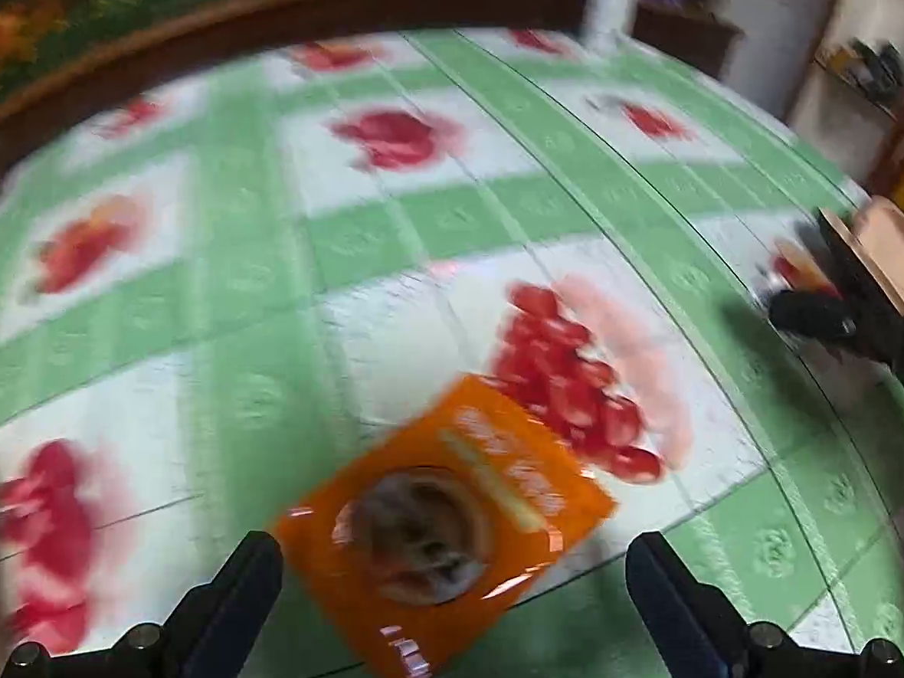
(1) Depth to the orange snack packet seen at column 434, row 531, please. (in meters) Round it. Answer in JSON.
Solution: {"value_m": 0.13}
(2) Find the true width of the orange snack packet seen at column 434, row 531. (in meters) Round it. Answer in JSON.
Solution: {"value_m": 0.06}
